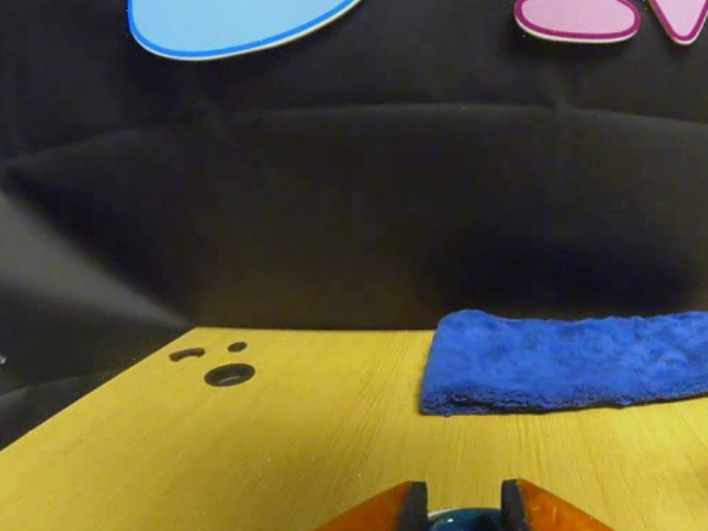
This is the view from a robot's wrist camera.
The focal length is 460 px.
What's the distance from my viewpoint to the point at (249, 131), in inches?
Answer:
16.4
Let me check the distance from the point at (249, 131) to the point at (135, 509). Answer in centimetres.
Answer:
37.3
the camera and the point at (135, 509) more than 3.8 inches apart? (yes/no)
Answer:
yes
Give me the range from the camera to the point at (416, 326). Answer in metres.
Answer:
0.496
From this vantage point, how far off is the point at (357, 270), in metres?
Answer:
0.475
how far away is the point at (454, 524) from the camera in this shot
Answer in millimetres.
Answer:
116
